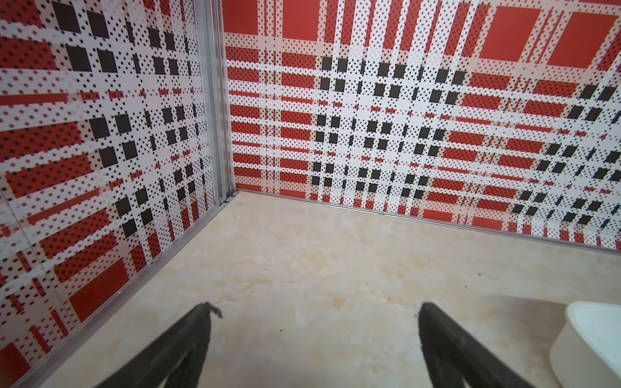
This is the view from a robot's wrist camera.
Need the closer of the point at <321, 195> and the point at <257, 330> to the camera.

the point at <257, 330>

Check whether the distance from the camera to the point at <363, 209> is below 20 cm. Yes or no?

no

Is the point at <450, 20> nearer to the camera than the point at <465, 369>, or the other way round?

the point at <465, 369>

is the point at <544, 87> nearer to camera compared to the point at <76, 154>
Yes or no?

no

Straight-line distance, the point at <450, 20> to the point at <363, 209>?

36.8 cm

